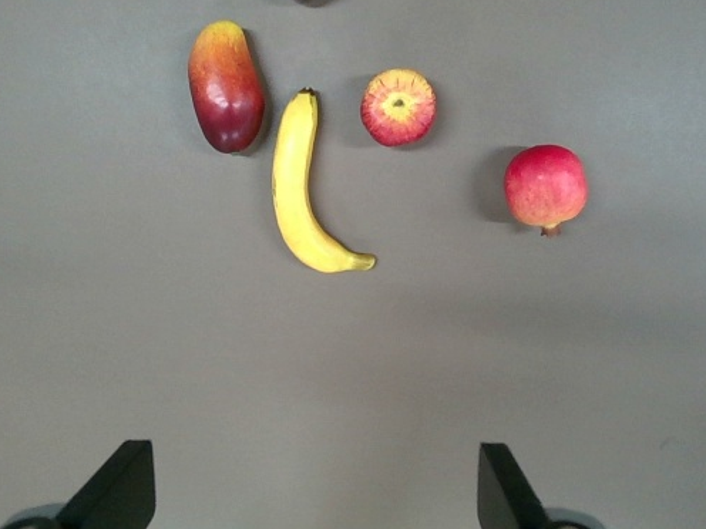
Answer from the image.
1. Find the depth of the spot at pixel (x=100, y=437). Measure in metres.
Around 0.66 metres.
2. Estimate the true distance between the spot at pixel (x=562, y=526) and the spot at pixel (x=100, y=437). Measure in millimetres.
Around 668 millimetres.
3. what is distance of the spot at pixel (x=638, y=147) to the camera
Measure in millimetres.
It's roughly 553 millimetres from the lens.
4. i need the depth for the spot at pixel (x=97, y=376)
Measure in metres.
It's about 0.64 metres away.
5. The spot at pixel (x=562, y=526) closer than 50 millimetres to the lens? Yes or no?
No
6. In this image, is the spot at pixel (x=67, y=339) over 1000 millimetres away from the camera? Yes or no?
No
